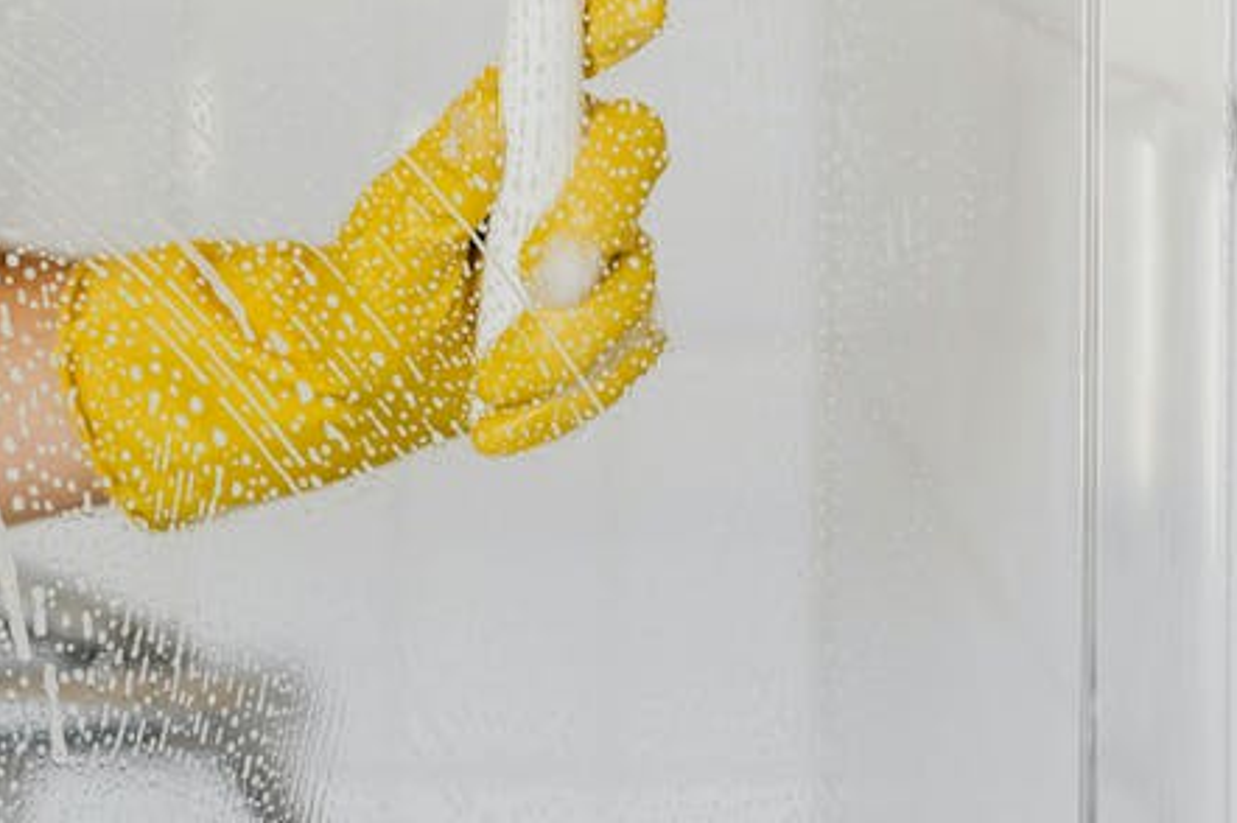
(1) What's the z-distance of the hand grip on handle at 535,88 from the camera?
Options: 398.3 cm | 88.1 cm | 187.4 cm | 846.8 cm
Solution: 88.1 cm
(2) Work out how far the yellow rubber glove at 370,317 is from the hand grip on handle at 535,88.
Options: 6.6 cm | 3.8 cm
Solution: 6.6 cm
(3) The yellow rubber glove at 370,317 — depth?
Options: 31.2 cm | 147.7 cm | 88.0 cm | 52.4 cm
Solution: 88.0 cm
